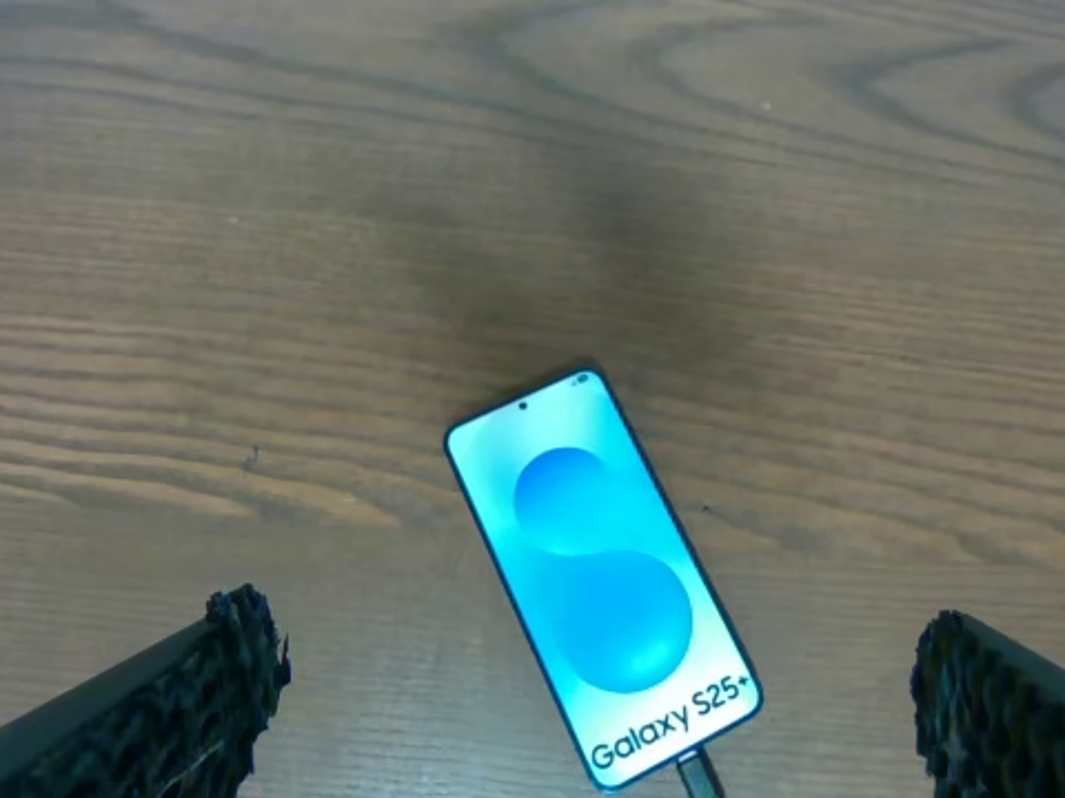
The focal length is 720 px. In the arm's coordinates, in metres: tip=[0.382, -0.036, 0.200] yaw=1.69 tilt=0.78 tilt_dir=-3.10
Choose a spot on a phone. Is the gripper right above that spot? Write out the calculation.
Phone: at (653, 683)
Going straight down, the gripper lands at: (554, 642)
Error right in the picture ≈ 0.039 m
Error up in the picture ≈ -0.016 m
Picture right, in the arm's axes = (cos(yaw), sin(yaw)) = (cos(1.69), sin(1.69)) = (-0.119, 0.993)
Picture up, in the arm's axes = (-sin(yaw), cos(yaw)) = (-0.993, -0.119)
Move = error right × picture right + error up × picture up = 0.039 × (-0.119, 0.993) + (-0.016) × (-0.993, -0.119) = (0.011, 0.041) m
Goal = tip + move = (0.382, -0.036) + (0.011, 0.041) = (0.393, 0.005) m
Distance to move = √(0.011² + 0.041²) = 0.042 m
Lined up (within 0.02 m)? 0.042 ≥ 0.02, so no
